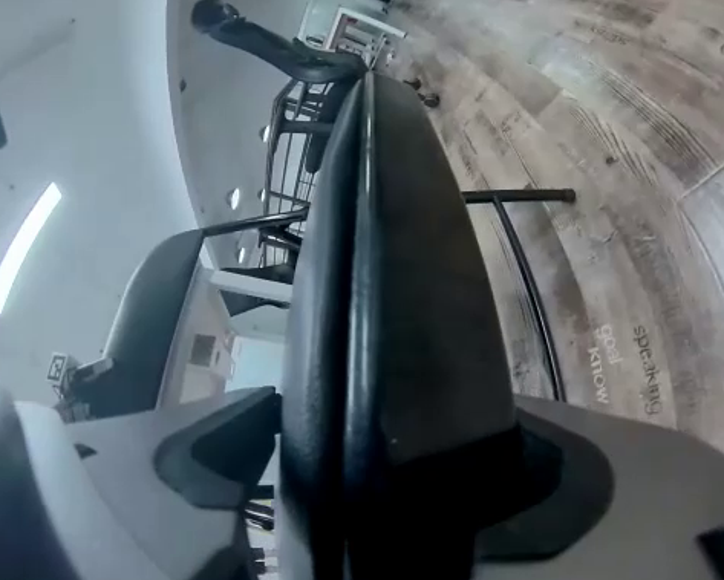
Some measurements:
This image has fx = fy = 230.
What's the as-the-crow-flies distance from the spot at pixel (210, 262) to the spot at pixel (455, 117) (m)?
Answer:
5.73 meters
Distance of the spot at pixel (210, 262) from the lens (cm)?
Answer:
489 centimeters
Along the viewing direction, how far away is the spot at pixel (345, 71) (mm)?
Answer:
747 millimeters
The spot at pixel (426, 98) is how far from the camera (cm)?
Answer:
82 centimeters
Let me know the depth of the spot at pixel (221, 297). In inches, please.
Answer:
33 inches
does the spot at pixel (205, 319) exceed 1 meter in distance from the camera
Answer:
No
